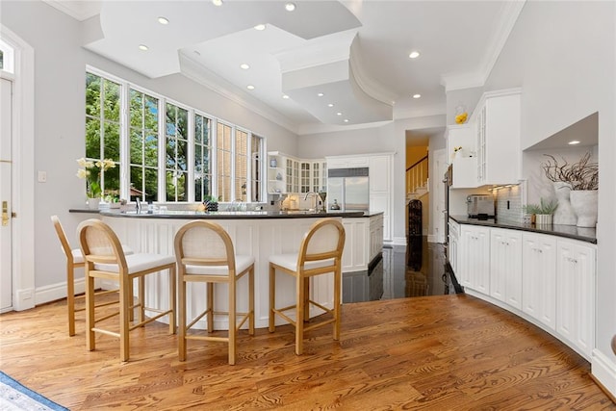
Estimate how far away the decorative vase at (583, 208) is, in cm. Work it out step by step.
Edges: (583, 190), (583, 227)
Physical size: about 31.1 cm
Size in the image = 227 - 190 = 37 px
Focal length: about 300 px
Depth = focal length * physical size / size in the image = 300 * 31.1 / 37 = 252.2 cm
